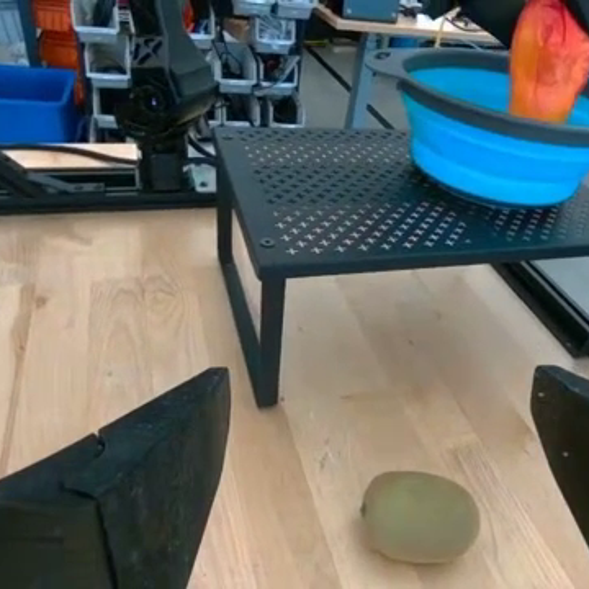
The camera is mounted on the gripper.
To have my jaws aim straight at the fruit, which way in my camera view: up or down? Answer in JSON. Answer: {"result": "up"}
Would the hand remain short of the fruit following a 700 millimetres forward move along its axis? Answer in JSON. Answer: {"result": false}
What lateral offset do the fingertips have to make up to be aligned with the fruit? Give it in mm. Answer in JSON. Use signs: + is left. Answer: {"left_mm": -149}
